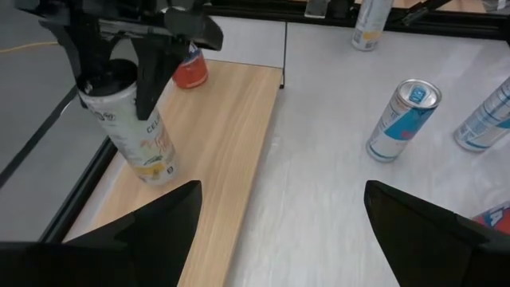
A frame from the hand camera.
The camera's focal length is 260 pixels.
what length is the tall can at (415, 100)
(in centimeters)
~13.7 cm
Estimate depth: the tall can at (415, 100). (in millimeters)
~315 mm
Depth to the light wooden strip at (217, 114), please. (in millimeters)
~430 mm
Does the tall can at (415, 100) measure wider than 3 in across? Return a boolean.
False
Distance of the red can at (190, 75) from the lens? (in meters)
~0.434 m
